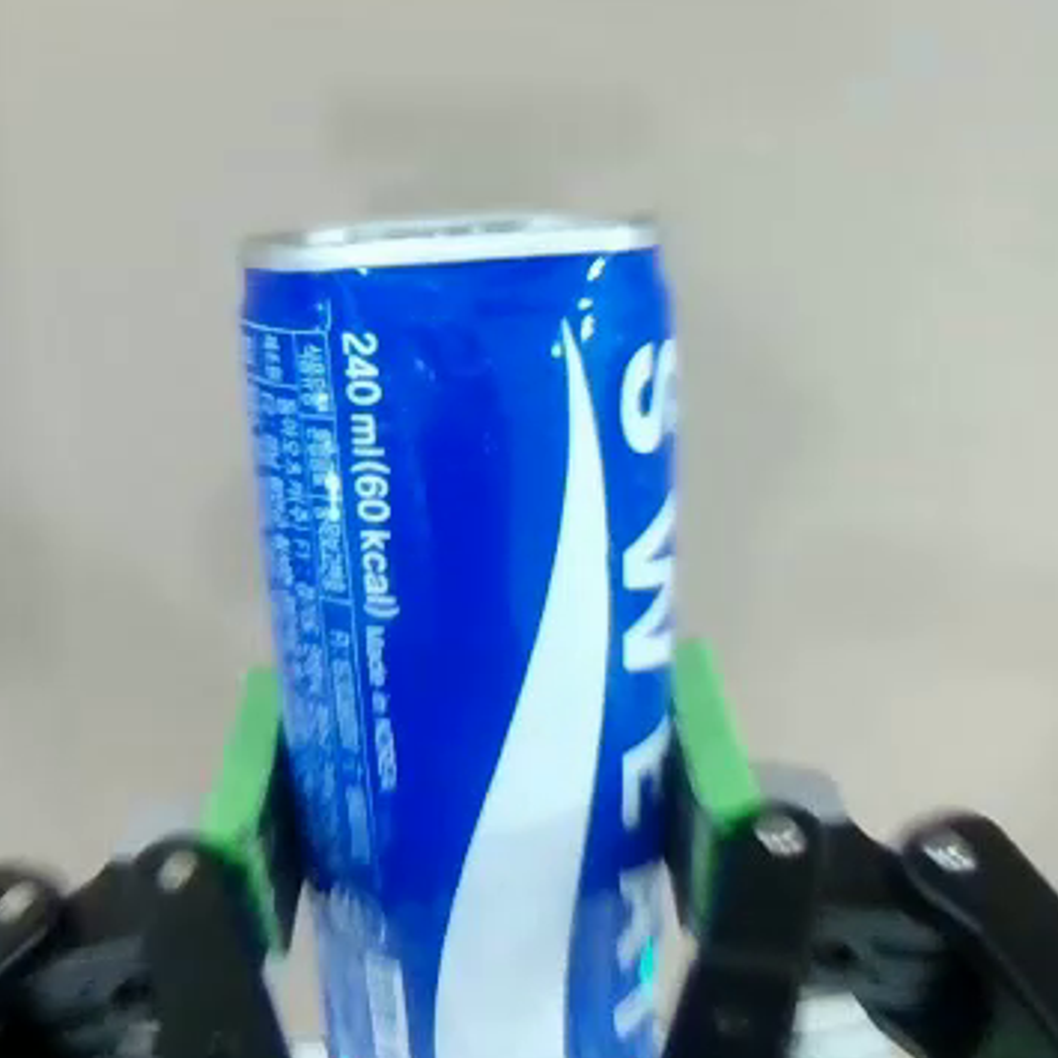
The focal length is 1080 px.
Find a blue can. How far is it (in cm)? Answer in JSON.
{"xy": [463, 379], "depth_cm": 10.5}
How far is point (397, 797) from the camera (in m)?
0.114
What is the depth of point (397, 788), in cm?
11.4
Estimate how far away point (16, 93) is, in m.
0.263
